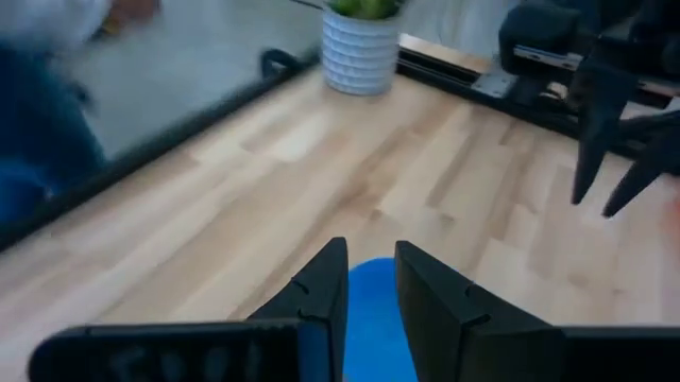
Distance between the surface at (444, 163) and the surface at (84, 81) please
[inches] 97.8
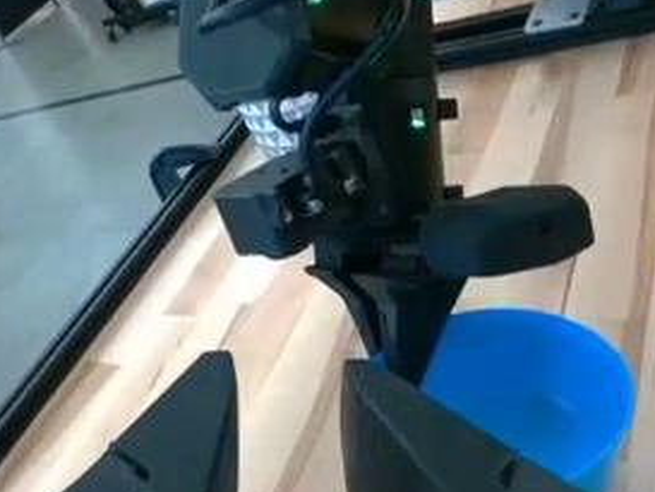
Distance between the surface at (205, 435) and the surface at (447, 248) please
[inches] 9.5
